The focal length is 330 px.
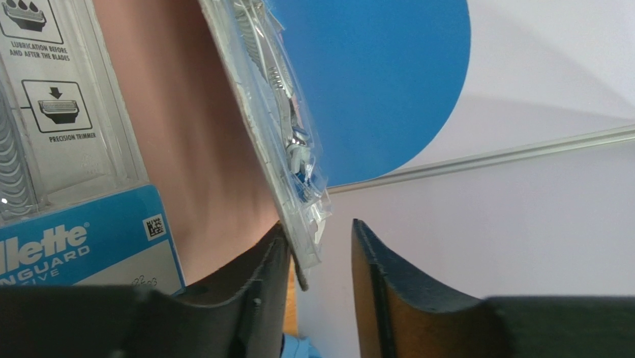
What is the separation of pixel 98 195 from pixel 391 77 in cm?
20.3

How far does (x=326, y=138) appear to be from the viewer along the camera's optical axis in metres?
0.270

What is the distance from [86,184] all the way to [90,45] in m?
0.047

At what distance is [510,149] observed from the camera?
0.844 metres

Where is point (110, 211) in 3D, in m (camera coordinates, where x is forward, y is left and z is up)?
(0.094, 0.059, -0.009)

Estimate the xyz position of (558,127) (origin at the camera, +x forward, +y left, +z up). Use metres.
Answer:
(0.727, -0.543, 0.117)

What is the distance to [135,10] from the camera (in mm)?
126

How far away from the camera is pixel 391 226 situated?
3.099ft

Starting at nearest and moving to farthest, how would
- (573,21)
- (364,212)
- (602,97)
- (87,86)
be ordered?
(87,86) → (573,21) → (602,97) → (364,212)

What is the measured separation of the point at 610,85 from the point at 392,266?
71.0cm

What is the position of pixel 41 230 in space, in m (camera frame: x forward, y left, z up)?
(0.079, 0.065, -0.012)

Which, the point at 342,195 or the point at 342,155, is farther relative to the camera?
the point at 342,195

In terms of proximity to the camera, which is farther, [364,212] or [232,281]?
[364,212]

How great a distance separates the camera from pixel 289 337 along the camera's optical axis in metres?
0.836

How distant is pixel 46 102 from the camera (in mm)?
92

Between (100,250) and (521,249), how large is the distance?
913 millimetres

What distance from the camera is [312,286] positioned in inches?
39.60

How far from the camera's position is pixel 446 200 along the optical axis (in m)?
0.893

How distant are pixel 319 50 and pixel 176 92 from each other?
0.468 feet

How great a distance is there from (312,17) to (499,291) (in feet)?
2.669

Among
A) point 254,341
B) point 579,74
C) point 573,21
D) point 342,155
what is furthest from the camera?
point 579,74

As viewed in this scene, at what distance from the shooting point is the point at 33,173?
0.278ft
